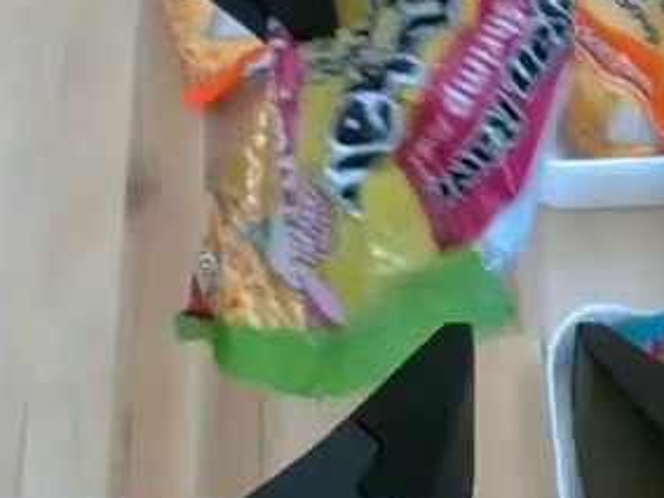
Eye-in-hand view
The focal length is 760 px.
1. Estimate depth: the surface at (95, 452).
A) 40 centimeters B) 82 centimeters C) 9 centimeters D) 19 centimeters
A)
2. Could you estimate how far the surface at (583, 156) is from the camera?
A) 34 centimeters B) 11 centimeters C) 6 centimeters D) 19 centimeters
A)
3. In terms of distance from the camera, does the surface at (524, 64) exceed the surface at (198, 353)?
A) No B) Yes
A)
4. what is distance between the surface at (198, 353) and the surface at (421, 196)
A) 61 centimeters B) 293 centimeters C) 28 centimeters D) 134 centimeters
C)
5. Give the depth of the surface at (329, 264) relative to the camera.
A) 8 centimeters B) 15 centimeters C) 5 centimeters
B)
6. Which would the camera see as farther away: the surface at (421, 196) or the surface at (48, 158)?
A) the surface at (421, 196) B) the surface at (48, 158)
B)
